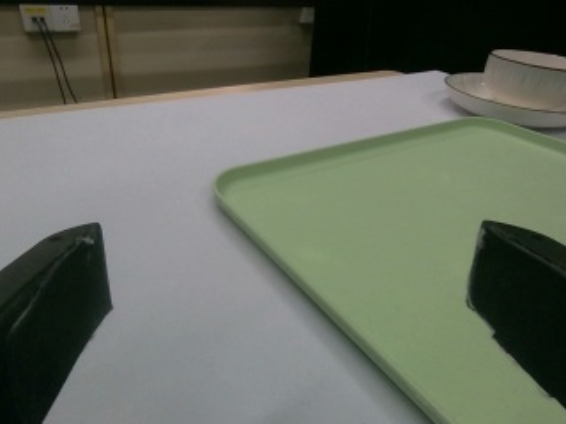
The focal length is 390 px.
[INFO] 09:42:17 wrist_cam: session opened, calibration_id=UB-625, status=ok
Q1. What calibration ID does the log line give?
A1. The calibration ID is UB-625.

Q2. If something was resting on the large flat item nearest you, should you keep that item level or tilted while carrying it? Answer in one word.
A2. Level

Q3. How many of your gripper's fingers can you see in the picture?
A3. Two fingers

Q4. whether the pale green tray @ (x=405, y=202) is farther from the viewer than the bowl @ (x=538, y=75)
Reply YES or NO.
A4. NO.

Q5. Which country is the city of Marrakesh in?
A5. Marrakesh is in Morocco.

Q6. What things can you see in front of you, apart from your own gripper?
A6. I can see a pale green tray and a white bowl on a plate on a white table, with a wall socket and cables behind.

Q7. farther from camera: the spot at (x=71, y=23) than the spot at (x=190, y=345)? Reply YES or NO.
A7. YES.

